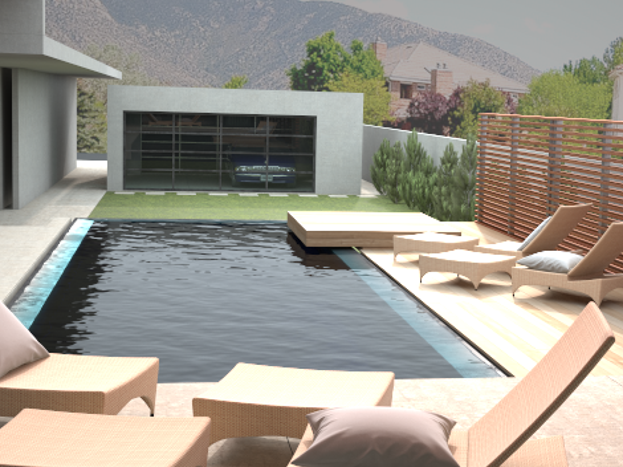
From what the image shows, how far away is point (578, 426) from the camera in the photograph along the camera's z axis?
18.8ft

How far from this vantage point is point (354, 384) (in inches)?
213

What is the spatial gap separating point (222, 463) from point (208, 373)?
3009mm

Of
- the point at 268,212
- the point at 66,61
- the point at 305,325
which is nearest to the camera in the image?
the point at 305,325

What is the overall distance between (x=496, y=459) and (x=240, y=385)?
5.73 ft

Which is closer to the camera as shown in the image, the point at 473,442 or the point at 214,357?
the point at 473,442

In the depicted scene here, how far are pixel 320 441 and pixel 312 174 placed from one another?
28.3m

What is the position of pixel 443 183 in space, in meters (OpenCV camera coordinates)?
(2.75, -1.03, 24.24)

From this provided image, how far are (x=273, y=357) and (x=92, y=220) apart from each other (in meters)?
9.61

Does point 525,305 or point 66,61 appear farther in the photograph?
point 66,61

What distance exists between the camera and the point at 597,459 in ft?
17.0

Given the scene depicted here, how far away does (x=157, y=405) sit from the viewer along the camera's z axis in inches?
238

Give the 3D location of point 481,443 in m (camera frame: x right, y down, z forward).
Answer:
(0.63, 0.78, 4.29)

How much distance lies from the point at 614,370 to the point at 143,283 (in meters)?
5.30

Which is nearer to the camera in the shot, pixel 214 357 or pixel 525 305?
pixel 214 357

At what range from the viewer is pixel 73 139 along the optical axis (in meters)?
39.5

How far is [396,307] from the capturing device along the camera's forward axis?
10801 mm

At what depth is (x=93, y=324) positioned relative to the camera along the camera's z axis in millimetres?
9757

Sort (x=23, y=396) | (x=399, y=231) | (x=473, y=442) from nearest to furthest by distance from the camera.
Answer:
(x=473, y=442), (x=23, y=396), (x=399, y=231)

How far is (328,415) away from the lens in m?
4.34

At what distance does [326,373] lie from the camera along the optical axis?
220 inches

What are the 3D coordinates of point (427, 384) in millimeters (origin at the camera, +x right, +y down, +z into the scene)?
(655, 849, 6569)

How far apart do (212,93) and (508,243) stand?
62.7ft
